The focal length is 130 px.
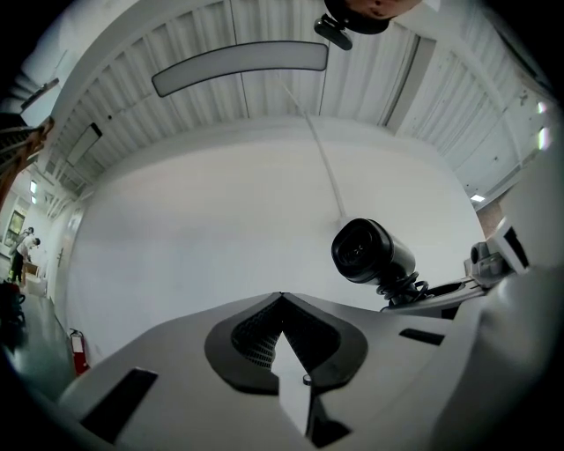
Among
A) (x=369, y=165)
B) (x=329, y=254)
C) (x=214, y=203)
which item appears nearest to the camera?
(x=329, y=254)

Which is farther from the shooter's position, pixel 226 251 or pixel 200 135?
pixel 200 135

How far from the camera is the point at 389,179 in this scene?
2.373 feet

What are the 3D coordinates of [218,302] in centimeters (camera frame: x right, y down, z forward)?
(-25.6, 31.0, 46.1)

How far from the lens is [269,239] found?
1.872 feet

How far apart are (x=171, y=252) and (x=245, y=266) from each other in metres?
0.41

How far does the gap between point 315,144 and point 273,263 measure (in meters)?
0.85

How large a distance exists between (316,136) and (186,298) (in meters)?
1.30

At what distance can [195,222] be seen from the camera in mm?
613

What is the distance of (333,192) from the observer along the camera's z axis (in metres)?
0.67

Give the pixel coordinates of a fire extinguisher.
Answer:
(77, 349)

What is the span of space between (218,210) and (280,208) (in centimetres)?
31.5

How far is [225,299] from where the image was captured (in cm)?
46.7

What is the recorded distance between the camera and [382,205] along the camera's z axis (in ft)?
2.09

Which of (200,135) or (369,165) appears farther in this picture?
(200,135)

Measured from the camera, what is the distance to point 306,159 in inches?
30.61

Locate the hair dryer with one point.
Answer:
[370,251]

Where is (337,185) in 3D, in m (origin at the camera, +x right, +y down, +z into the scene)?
(0.306, -0.224, 0.690)

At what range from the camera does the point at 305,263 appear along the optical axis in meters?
0.53
